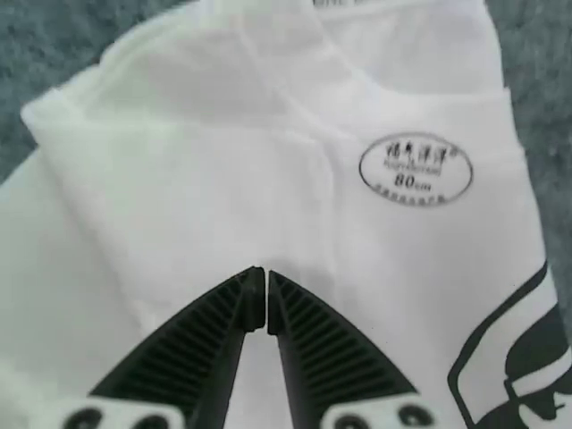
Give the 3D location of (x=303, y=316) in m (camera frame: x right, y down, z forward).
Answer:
(0.005, 0.027, 0.105)

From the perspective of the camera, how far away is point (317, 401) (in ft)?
0.265

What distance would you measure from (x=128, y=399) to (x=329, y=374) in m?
0.040

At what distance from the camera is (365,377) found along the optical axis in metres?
0.086

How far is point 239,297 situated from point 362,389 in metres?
0.042

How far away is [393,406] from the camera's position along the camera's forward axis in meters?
0.074

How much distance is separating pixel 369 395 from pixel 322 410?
10mm

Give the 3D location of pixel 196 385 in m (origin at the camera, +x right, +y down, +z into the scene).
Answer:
(-0.018, 0.036, 0.083)

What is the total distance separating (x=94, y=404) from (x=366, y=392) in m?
0.051

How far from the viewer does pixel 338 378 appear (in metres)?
0.086

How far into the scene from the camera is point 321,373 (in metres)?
0.088

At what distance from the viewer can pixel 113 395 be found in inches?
3.09

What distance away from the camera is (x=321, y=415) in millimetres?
78

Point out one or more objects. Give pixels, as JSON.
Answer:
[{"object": "shirt", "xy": [224, 180]}]

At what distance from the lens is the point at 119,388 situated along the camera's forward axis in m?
0.081
